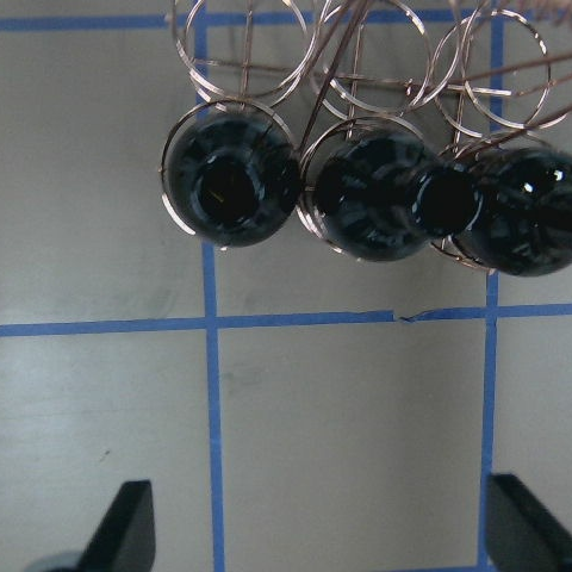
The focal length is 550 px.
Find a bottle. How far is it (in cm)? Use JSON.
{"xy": [546, 217], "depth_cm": 26.5}
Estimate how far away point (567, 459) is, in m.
0.490
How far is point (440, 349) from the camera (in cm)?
47.1
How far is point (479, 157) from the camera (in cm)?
33.4
